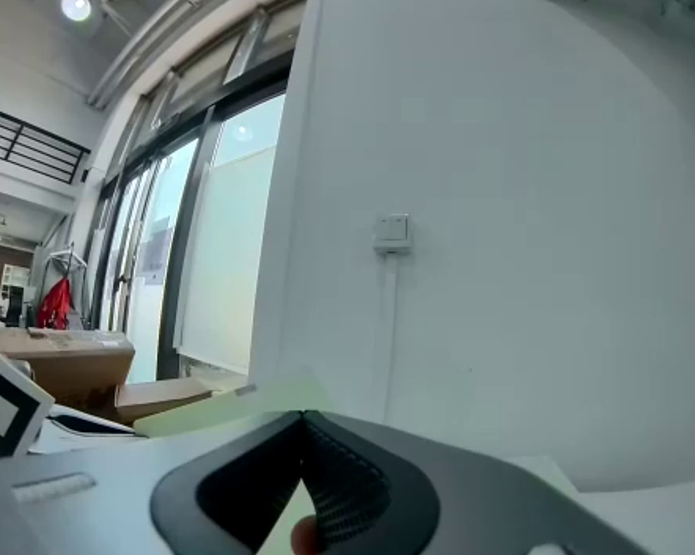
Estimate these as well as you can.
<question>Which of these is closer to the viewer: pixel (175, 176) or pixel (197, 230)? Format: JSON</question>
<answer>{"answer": "pixel (197, 230)"}</answer>
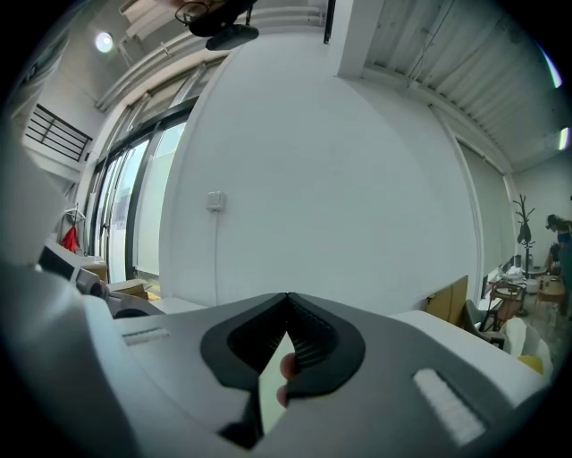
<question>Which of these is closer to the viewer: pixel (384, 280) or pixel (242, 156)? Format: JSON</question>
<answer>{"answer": "pixel (384, 280)"}</answer>
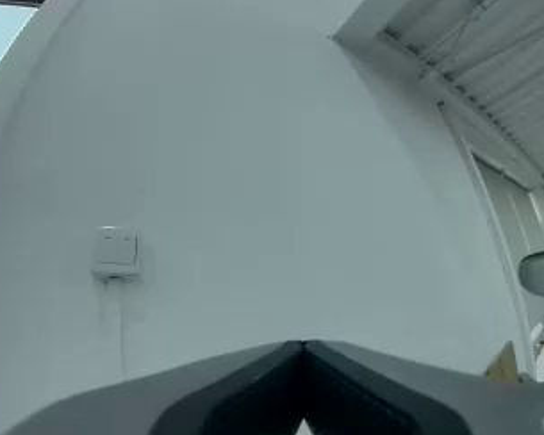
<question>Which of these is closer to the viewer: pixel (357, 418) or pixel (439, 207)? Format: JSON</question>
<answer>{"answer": "pixel (357, 418)"}</answer>
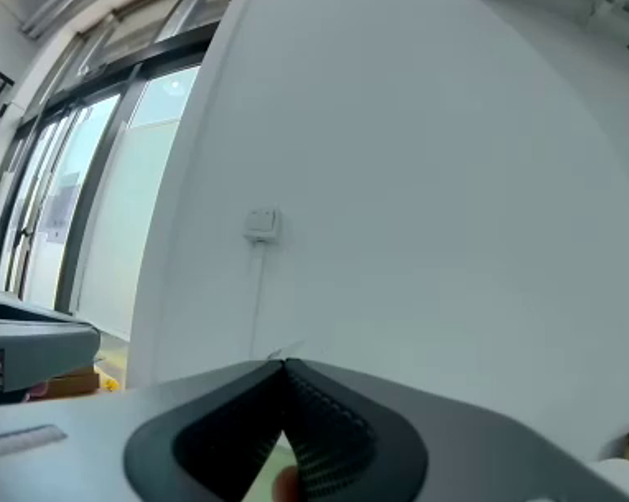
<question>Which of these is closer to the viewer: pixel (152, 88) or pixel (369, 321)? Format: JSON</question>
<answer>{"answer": "pixel (369, 321)"}</answer>
